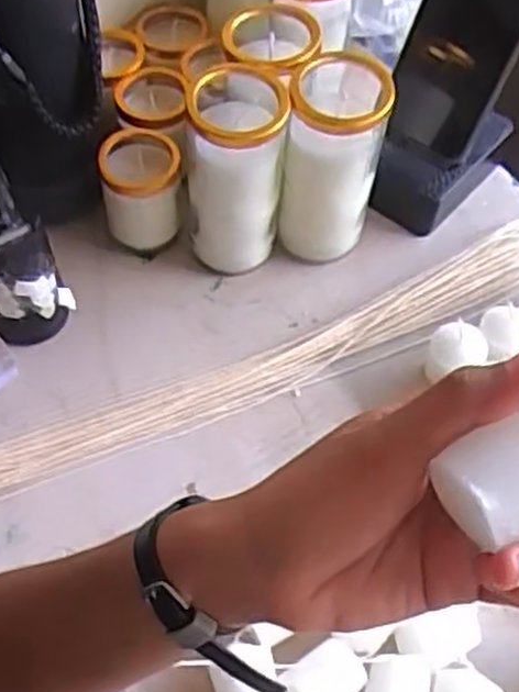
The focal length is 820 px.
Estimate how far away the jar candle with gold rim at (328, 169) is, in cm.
60.2
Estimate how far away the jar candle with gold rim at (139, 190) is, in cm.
63.6
